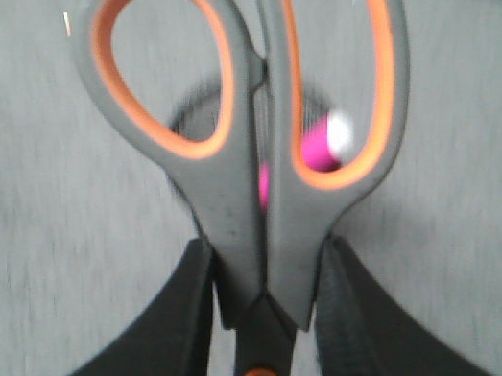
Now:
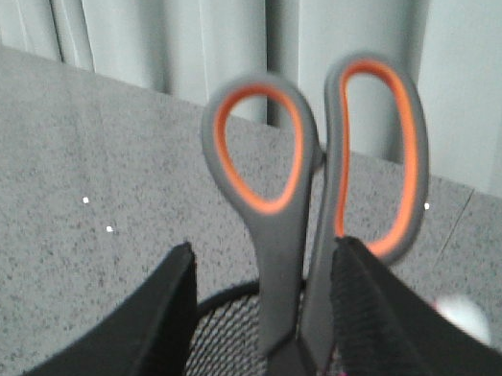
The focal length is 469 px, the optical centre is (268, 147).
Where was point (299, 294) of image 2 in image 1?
moved
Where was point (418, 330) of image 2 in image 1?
on the gripper
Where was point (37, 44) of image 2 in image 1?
out of view
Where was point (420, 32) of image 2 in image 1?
out of view
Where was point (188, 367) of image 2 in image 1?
on the gripper
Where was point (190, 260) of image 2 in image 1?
on the gripper
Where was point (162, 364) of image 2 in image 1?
on the gripper
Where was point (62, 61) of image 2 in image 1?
out of view
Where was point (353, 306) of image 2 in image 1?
on the gripper
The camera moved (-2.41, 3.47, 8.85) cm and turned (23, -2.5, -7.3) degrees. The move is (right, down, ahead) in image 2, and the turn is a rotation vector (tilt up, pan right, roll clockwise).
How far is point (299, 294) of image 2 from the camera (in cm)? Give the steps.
Match in image 1: it moved, so can't triangulate
Estimated depth ≈ 15.8 cm
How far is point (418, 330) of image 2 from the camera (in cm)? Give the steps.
Match in image 1: it moves with the camera, so can't triangulate
Estimated depth ≈ 7.3 cm
